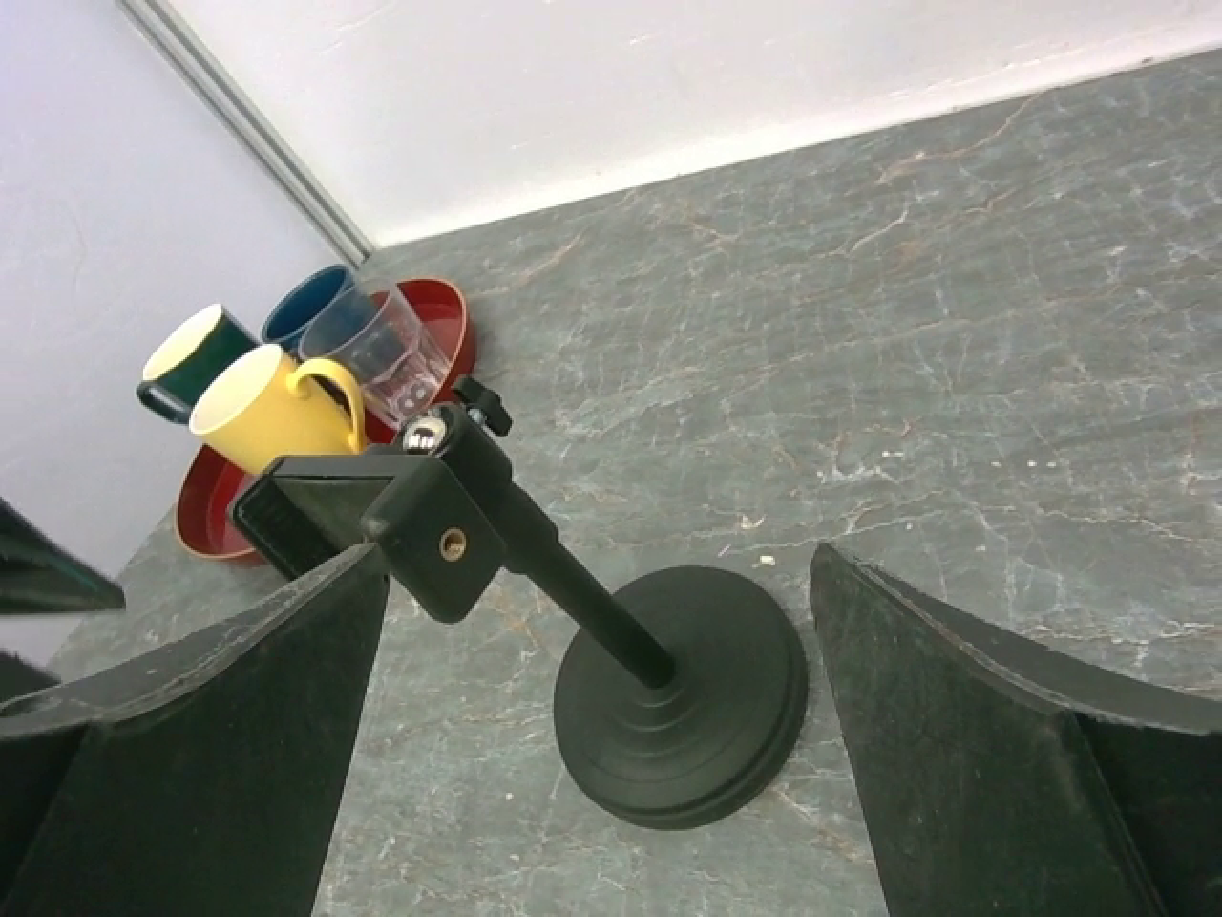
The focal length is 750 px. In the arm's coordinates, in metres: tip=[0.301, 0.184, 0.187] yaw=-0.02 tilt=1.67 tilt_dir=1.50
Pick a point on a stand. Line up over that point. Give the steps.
Stand: pixel (680, 686)
Where the gripper would land: (835, 843)
Offset right in the picture ~ -0.044 m
Offset up in the picture ~ 0.061 m
Picture right, in the arm's axes = (cos(yaw), sin(yaw)) = (cos(-0.02), sin(-0.02)) = (1.000, -0.020)
Picture up, in the arm's axes = (-sin(yaw), cos(yaw)) = (0.020, 1.000)
Move = offset right * picture right + offset up * picture up = -0.044 * (1.000, -0.020) + 0.061 * (0.020, 1.000) = (-0.043, 0.062) m
Target = tip + move = (0.301, 0.184) + (-0.043, 0.062) = (0.258, 0.246) m
Distance to move = sqrt((-0.043)**2 + 0.062**2) = 0.075 m
Already lined up (within 0.02 m)? 0.075 >= 0.02, so no
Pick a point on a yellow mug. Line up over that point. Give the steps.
Yellow mug: pixel (264, 409)
Where the gripper would land: (835, 843)
Offset right in the picture ~ -0.283 m
Offset up in the picture ~ 0.281 m
Picture right, in the arm's axes = (cos(yaw), sin(yaw)) = (cos(-0.02), sin(-0.02)) = (1.000, -0.020)
Picture up, in the arm's axes = (-sin(yaw), cos(yaw)) = (0.020, 1.000)
Move = offset right * picture right + offset up * picture up = -0.283 * (1.000, -0.020) + 0.281 * (0.020, 1.000) = (-0.277, 0.287) m
Target = tip + move = (0.301, 0.184) + (-0.277, 0.287) = (0.024, 0.471) m
Distance to move = sqrt((-0.277)**2 + 0.287**2) = 0.399 m
Already lined up (within 0.02 m)? 0.399 >= 0.02, so no
